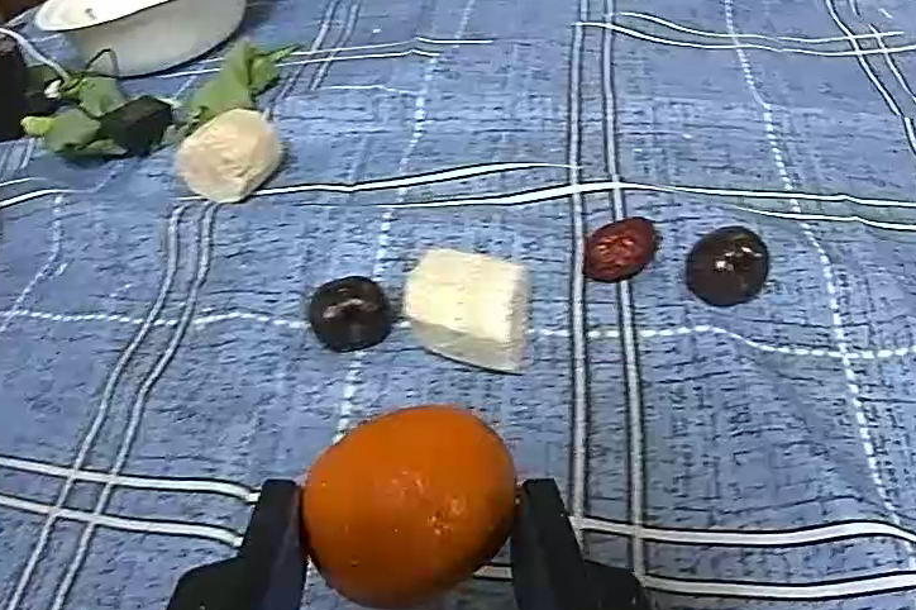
the pale cube real width: 4 cm
more distant: the orange or the dark fruit: the dark fruit
range to the blue checked cloth: 23 cm
